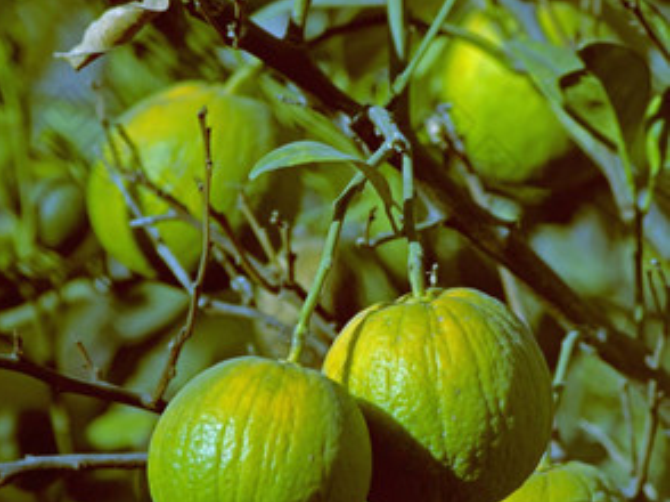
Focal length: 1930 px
> How far is the fruit stalk at (329, 254) from point (411, 357)?
roughly 3.8 centimeters
> Report the depth difference of the thin twig at (199, 272) with respect to the green citrus fruit at (445, 400).
roughly 11.5 centimeters
> Between point (411, 357) and point (566, 158), how much farther out is the latter?
roughly 29.4 centimeters
> Are the camera and the fruit stalk at (329, 254) separated by more than 41 centimeters?
yep
> please estimate depth for point (274, 377)
roughly 55.3 centimeters
> Given 40 centimeters, is point (183, 208) nearer the camera than that?
nope
> Tell me how far it is between point (566, 158) and point (274, 377).
roughly 33.6 centimeters
> How far apart, point to point, are the thin twig at (199, 272) and the green citrus fruit at (445, 400)?
roughly 14.3 centimeters
